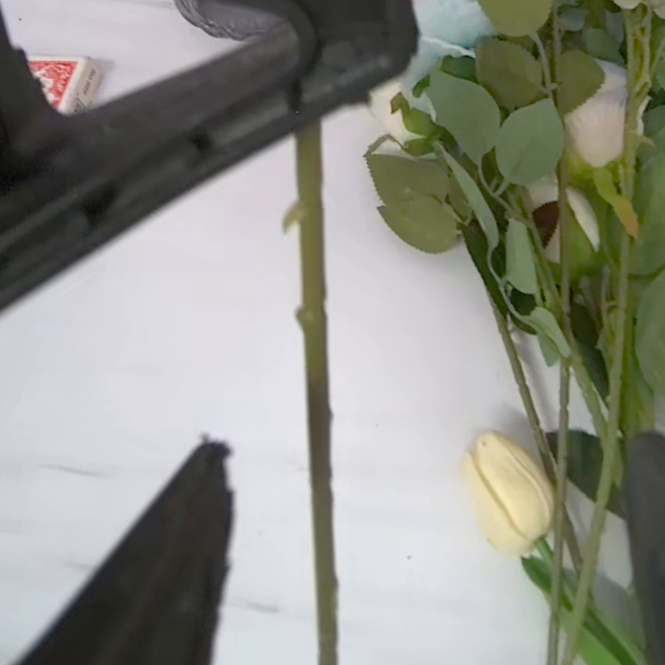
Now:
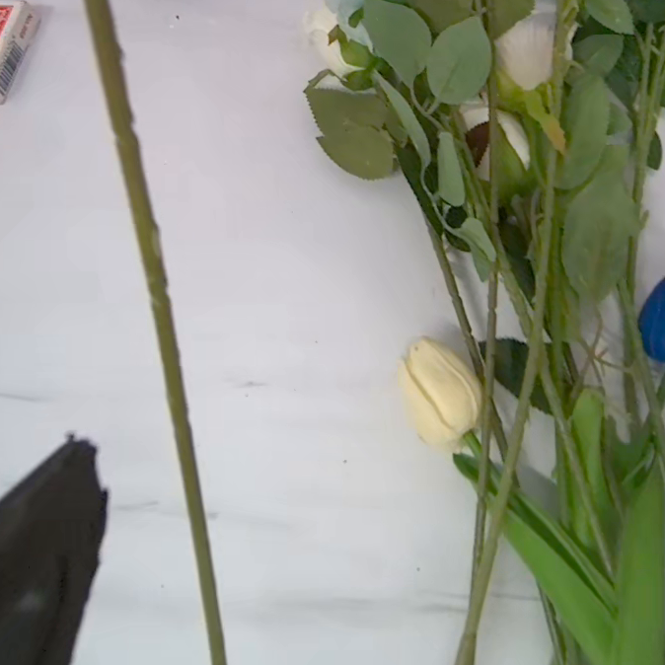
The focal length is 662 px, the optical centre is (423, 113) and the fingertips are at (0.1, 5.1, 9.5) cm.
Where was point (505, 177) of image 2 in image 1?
[575, 259]
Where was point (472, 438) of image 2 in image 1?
[543, 544]
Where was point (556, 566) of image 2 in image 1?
out of view
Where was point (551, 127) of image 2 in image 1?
[622, 209]
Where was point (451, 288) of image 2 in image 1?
[517, 374]
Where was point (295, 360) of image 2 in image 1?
[356, 445]
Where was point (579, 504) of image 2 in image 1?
[657, 624]
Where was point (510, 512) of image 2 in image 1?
[585, 630]
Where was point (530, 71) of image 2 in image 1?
[600, 149]
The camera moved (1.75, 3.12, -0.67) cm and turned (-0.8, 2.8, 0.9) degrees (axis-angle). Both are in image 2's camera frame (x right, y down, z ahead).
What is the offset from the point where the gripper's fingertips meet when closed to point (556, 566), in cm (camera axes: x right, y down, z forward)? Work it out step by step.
In image 1: out of view, so can't triangulate
Estimated depth ≈ 25.4 cm
Right of the camera ≈ 5.2 cm
Down from the camera ≈ 16.3 cm
From the fingertips = (right, down, depth) − fingertips = (5.2, 16.3, 25.4) − (0.1, 5.1, 9.5) = (5.1, 11.2, 15.9) cm
Between the fingers? no
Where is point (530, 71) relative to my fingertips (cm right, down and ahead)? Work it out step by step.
In image 1: (600, 149)
Lens distortion: small, but non-square pixels can throw off triangulation
Estimated depth ≈ 34.2 cm
Right of the camera ≈ 5.5 cm
Down from the camera ≈ -2.0 cm
From the fingertips = (right, down, depth) − fingertips = (5.5, -2.0, 34.2) − (0.1, 5.1, 9.5) = (5.4, -7.1, 24.7) cm
Between the fingers? no
